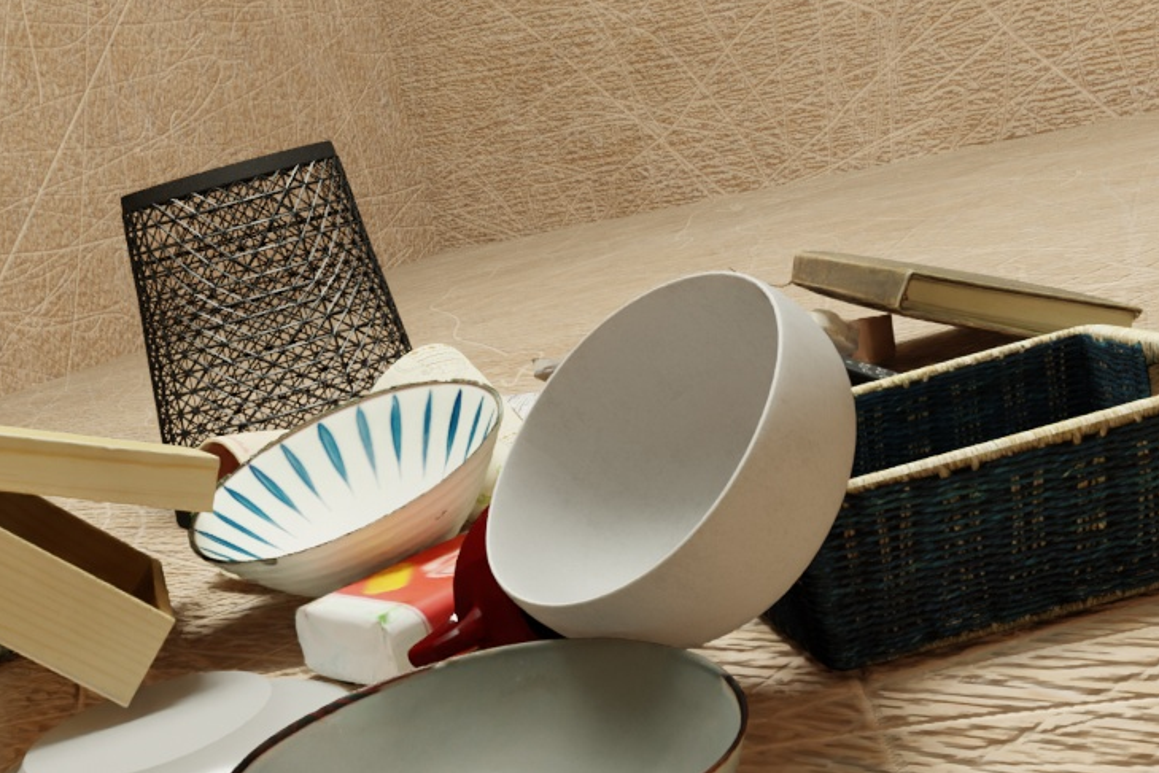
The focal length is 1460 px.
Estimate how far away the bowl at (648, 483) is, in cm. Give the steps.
Edge pixels: (684, 277), (684, 648)
Physical span ≈ 12.6 cm
Span in the image = 648 - 277 = 371 px
Depth = focal length · physical span / span in the image = 1460 · 12.6 / 371 = 49.6 cm
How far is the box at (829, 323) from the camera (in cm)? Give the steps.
Edge pixels: (532, 366), (890, 369)
Physical span ≈ 24.8 cm
Span in the image = √((890 - 532)² + (369 - 366)²) = 358 px
Depth = focal length · physical span / span in the image = 1460 · 24.8 / 358 = 101.1 cm
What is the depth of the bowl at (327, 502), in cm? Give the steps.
Edge pixels: (193, 552), (503, 408)
Physical span ≈ 17.9 cm
Span in the image = √((503 - 193)² + (552 - 408)²) = 342 px
Depth = focal length · physical span / span in the image = 1460 · 17.9 / 342 = 76.4 cm
